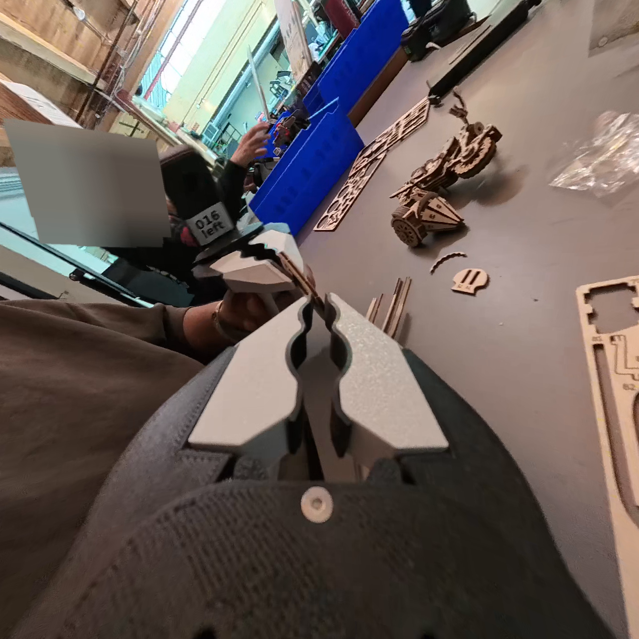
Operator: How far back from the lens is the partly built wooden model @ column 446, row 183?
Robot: around 278 mm
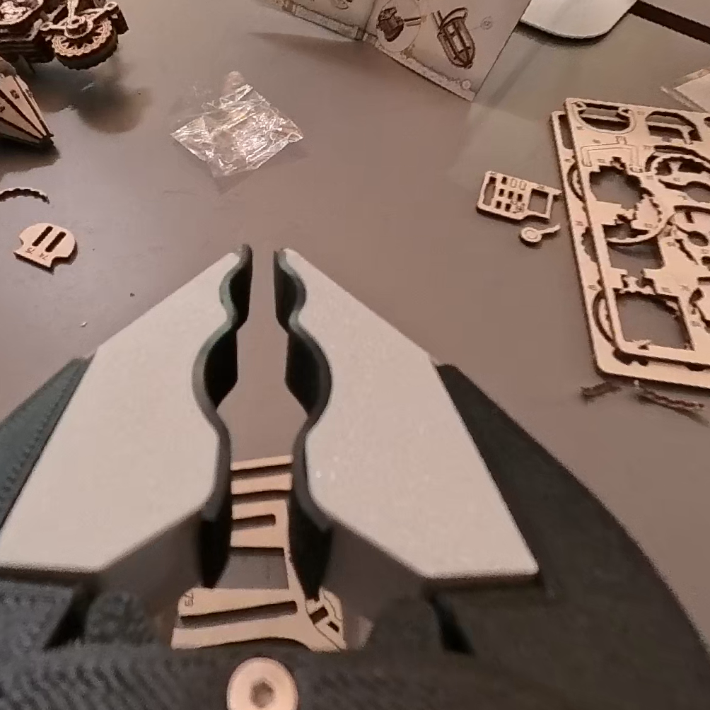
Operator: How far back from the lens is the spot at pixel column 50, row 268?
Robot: around 235 mm
